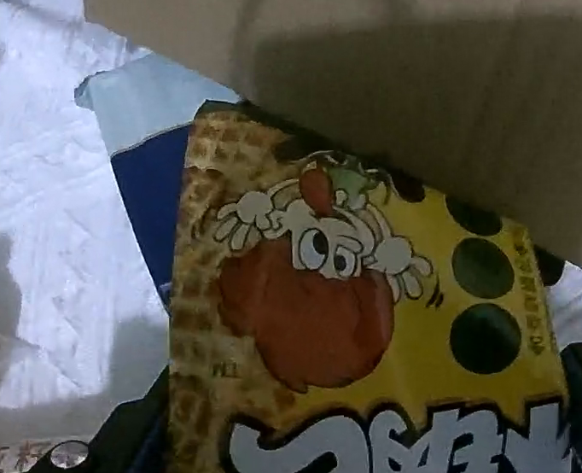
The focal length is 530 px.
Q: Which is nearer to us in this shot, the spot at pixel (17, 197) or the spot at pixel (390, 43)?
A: spot at pixel (390, 43)
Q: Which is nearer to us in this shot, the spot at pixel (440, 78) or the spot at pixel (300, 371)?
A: spot at pixel (300, 371)
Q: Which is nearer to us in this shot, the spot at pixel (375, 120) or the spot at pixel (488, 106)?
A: spot at pixel (488, 106)
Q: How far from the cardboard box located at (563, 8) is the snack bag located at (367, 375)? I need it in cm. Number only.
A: 8.1
